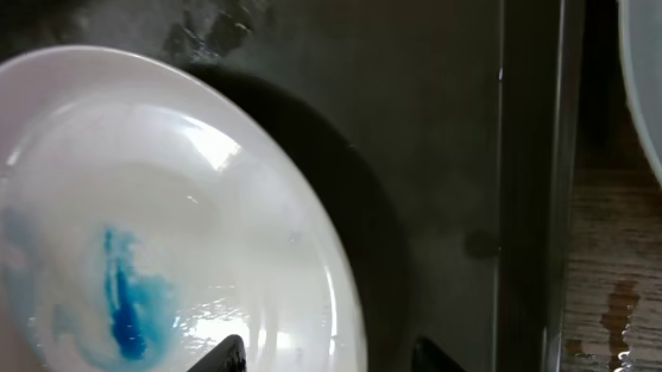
* **forward reach from the jaw tips to the top plate @ [147, 243]:** 2.2 inches.
* **the top plate @ [147, 243] left or right of hand:** Left.
